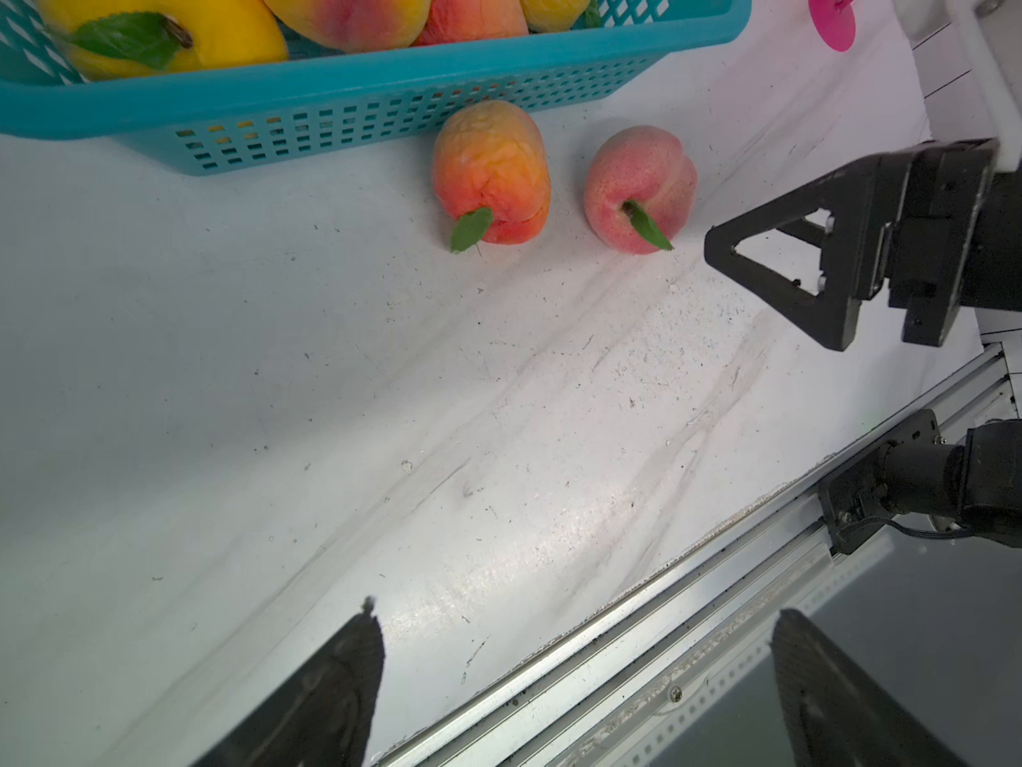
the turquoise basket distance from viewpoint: 0.143 m
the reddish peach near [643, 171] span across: 0.068 m
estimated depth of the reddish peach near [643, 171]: 0.255 m
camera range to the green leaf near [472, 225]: 0.243 m
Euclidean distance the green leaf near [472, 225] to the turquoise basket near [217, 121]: 0.119 m
